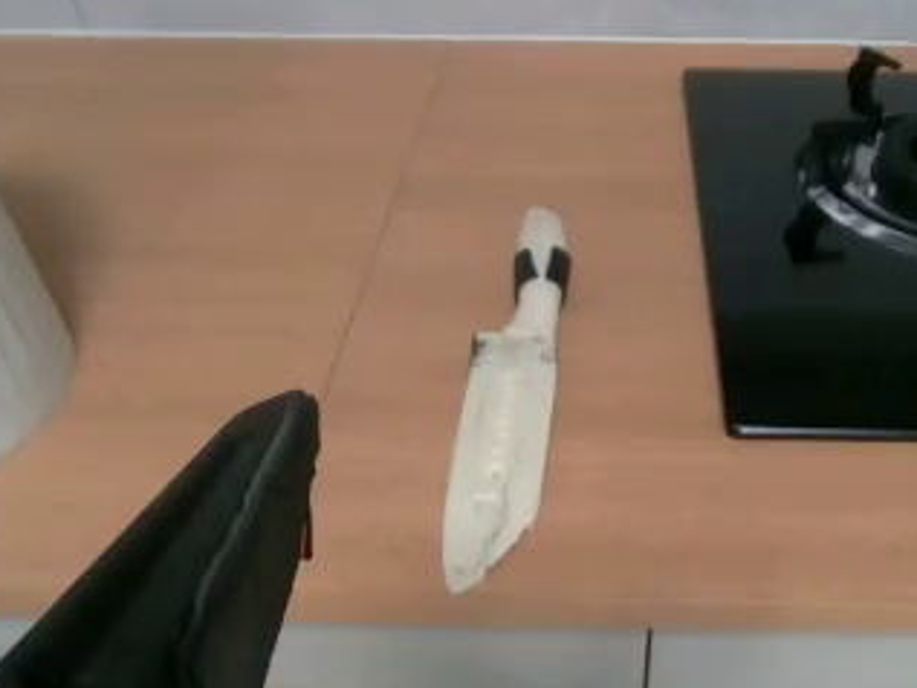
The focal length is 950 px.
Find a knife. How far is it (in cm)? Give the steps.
Position in the image: (501, 423)
Endpoints: (465, 395), (554, 407)
Apparent span = √((554 - 465)² + (407 - 395)²) = 90 px
Real span ≈ 4.1 cm
Distance = focal length · real span / apparent span = 950 · 4.1 / 90 = 43.3 cm
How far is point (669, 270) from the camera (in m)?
0.52
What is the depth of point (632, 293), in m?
0.51
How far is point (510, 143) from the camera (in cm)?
63.7
